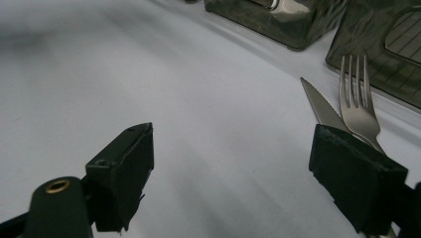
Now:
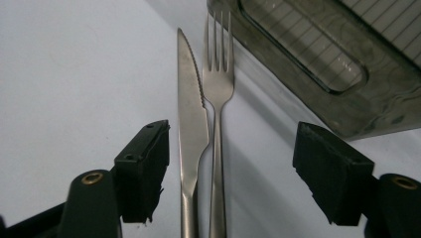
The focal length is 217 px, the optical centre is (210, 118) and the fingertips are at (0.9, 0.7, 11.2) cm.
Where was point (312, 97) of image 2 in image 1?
out of view
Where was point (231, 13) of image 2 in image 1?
[367, 59]
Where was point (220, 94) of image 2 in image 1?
[369, 128]
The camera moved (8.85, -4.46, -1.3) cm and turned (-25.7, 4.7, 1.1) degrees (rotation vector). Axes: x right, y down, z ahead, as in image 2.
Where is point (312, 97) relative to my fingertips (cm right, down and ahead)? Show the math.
Match in image 1: out of view, so can't triangulate
Estimated depth ≈ 14.1 cm
Right of the camera = (x − centre x) × depth / focal length = (312 − 210) × 14.1 / 217 = 6.6 cm
Down from the camera = (y − centre y) × depth / focal length = (97 − 118) × 14.1 / 217 = -1.4 cm
From the fingertips = (right, down, depth) − fingertips = (6.6, -1.4, 14.1) − (0.9, 0.7, 11.2) = (5.7, -2.1, 2.9) cm
Would closing now pinch that exact spot? no
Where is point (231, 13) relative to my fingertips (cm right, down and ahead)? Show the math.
Match in image 1: (367, 59)
Lens distortion: small
Without the rotation = (367, 59) rotated by (25.7, -4.7, -1.1) degrees = (376, -65)
Parallax in x = 376 − 231 = 145 px
Pixels from centre = 376 − 210 = 166 px
Depth = (focal length × move right − pixels from centre × move ahead) / parallax = (217 × 8.85 − 166 × (-1.3)) / 145 = (1920.45 − (-215.8)) / 145 = 2136.25 / 145 = 14.7 cm
Right of the camera ≈ 1.5 cm
Down from the camera ≈ -7.3 cm
From the fingertips = (right, down, depth) − fingertips = (1.5, -7.3, 14.7) − (0.9, 0.7, 11.2) = (0.6, -8.0, 3.5) cm
Would closing now pinch that exact spot? no
